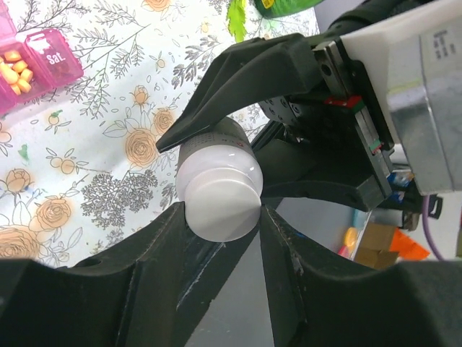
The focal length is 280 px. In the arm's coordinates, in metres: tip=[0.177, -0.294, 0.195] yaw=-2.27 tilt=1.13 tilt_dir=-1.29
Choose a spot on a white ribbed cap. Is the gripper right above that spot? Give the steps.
White ribbed cap: pixel (221, 198)
Where the gripper would land: (222, 210)
Gap right in the image: about -0.009 m
Gap up in the image: about 0.008 m
Image right, in the arm's axes = (cos(yaw), sin(yaw)) = (cos(-2.27), sin(-2.27)) = (-0.644, -0.765)
Image up, in the arm's axes = (-sin(yaw), cos(yaw)) = (0.765, -0.644)
Move = gap right * image right + gap up * image up = -0.009 * (-0.644, -0.765) + 0.008 * (0.765, -0.644) = (0.012, 0.002) m
Target = tip + move = (0.177, -0.294) + (0.012, 0.002) = (0.189, -0.292) m
Length of the move = sqrt(0.012^2 + 0.002^2) = 0.012 m
Lined up (within 0.02 m)? 0.012 < 0.02, so yes
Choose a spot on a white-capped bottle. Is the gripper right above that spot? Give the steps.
White-capped bottle: pixel (219, 176)
Where the gripper would land: (222, 210)
Gap right in the image: about -0.010 m
Gap up in the image: about 0.019 m
Image right, in the arm's axes = (cos(yaw), sin(yaw)) = (cos(-2.27), sin(-2.27)) = (-0.644, -0.765)
Image up, in the arm's axes = (-sin(yaw), cos(yaw)) = (0.765, -0.644)
Move = gap right * image right + gap up * image up = -0.010 * (-0.644, -0.765) + 0.019 * (0.765, -0.644) = (0.021, -0.005) m
Target = tip + move = (0.177, -0.294) + (0.021, -0.005) = (0.198, -0.299) m
Length of the move = sqrt(0.021^2 + (-0.005)^2) = 0.022 m
Lined up (within 0.02 m)? 0.022 >= 0.02, so no
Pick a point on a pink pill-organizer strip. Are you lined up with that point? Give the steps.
Pink pill-organizer strip: pixel (47, 54)
Where the gripper would land: (222, 210)
Gap right in the image: about -0.037 m
Gap up in the image: about 0.109 m
Image right, in the arm's axes = (cos(yaw), sin(yaw)) = (cos(-2.27), sin(-2.27)) = (-0.644, -0.765)
Image up, in the arm's axes = (-sin(yaw), cos(yaw)) = (0.765, -0.644)
Move = gap right * image right + gap up * image up = -0.037 * (-0.644, -0.765) + 0.109 * (0.765, -0.644) = (0.107, -0.042) m
Target = tip + move = (0.177, -0.294) + (0.107, -0.042) = (0.284, -0.336) m
Length of the move = sqrt(0.107^2 + (-0.042)^2) = 0.115 m
Lined up (within 0.02 m)? 0.115 >= 0.02, so no
